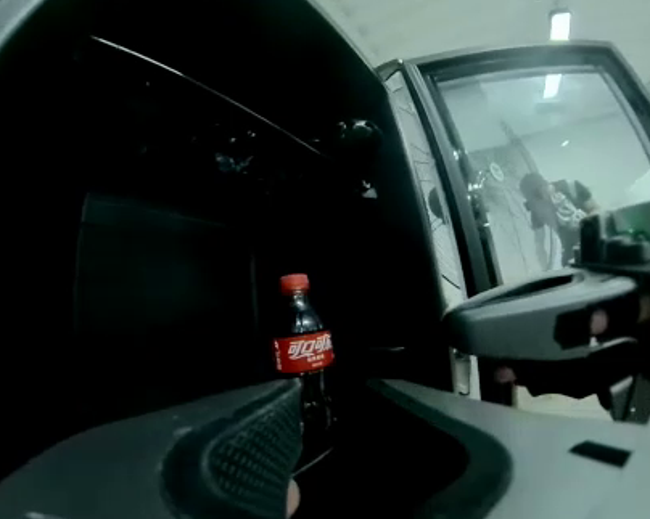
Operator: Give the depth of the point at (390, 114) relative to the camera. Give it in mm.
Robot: 294 millimeters
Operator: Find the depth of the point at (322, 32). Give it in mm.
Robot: 196 millimeters
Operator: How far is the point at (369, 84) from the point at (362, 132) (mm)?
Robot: 64 millimeters
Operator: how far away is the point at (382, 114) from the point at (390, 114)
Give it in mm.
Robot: 12 millimeters
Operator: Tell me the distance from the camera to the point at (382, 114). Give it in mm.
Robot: 300 millimeters
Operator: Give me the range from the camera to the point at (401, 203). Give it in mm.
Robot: 292 millimeters
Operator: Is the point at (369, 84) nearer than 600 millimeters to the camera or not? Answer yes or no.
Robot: yes
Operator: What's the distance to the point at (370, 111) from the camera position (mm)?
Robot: 306 millimeters
